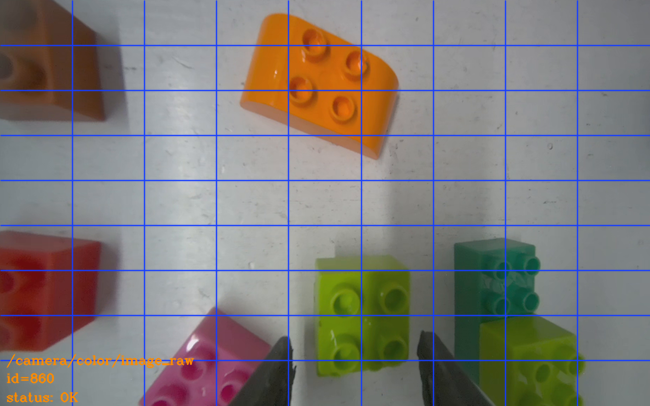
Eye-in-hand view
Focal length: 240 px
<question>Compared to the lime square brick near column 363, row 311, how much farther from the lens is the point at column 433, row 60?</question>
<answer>about 3.3 centimetres</answer>
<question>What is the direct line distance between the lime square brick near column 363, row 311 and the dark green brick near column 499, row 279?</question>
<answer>about 6.9 centimetres</answer>
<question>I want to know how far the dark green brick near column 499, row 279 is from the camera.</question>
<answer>about 10.5 centimetres</answer>
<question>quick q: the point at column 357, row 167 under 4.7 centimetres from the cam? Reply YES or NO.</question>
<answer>NO</answer>
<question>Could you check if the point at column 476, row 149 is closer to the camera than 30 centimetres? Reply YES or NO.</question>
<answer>YES</answer>
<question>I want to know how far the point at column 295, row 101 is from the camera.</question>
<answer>about 8.7 centimetres</answer>
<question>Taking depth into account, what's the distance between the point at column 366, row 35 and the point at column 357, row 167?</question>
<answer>about 5.8 centimetres</answer>
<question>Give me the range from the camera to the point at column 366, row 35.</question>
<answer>about 11.2 centimetres</answer>
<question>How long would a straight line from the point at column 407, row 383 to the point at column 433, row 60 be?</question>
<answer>about 15.8 centimetres</answer>
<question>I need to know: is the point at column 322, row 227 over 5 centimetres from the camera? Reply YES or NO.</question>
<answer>YES</answer>
